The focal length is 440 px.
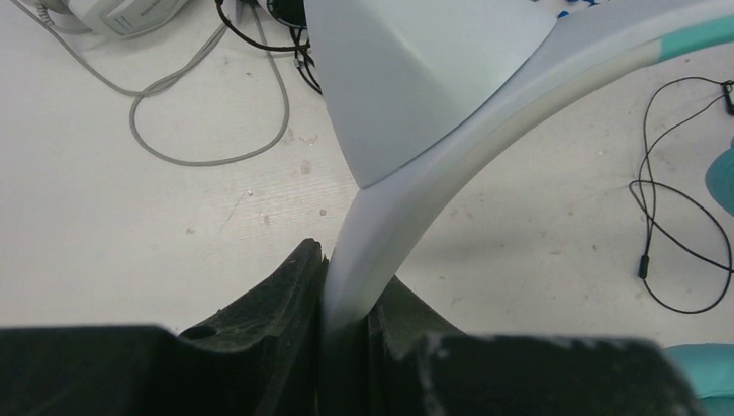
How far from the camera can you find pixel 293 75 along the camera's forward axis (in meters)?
0.465

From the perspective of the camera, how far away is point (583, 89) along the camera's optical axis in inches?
2.84

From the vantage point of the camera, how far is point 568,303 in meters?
0.455

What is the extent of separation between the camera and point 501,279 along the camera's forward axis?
1.492ft

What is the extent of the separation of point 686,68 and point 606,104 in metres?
0.104

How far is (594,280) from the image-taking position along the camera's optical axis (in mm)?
458

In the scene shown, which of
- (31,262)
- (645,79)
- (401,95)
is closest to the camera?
(401,95)

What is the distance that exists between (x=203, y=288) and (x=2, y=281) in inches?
8.08

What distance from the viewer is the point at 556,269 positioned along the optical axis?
0.458m

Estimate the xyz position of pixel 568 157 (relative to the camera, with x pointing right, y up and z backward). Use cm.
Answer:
(21.5, 5.4, -46.9)

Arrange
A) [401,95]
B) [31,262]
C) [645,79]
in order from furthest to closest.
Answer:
[645,79] → [31,262] → [401,95]

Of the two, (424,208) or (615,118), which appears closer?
(424,208)

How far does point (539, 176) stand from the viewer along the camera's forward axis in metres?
0.466

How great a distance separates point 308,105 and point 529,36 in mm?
406

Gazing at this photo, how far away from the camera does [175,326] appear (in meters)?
0.437

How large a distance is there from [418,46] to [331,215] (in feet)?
1.264

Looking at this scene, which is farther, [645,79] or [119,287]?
[645,79]

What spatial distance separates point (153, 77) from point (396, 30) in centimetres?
46.3

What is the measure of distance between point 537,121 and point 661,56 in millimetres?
21

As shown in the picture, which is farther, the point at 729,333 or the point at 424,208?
the point at 729,333

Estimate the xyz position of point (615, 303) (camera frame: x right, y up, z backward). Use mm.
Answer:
(257, -98, -457)

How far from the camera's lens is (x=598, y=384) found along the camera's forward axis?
0.031 metres

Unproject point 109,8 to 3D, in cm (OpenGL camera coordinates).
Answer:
(-23.6, 18.3, -39.0)
